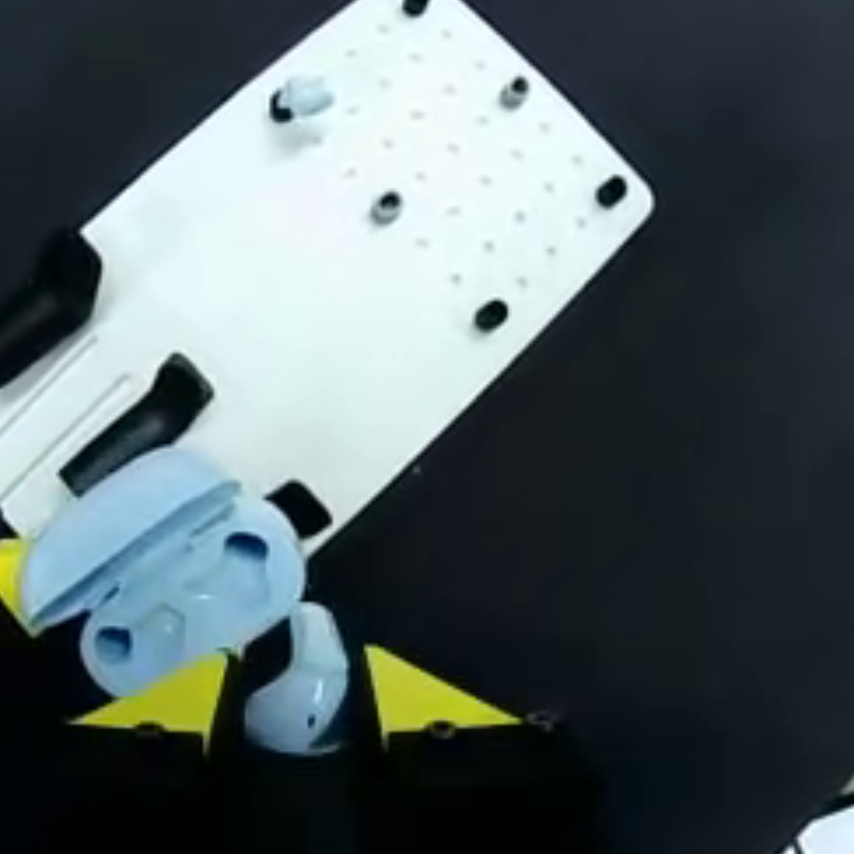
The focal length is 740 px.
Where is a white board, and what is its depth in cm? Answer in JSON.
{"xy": [250, 260], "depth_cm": 28.8}
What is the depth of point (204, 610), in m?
0.13
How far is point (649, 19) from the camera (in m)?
0.31
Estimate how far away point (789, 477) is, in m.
0.30
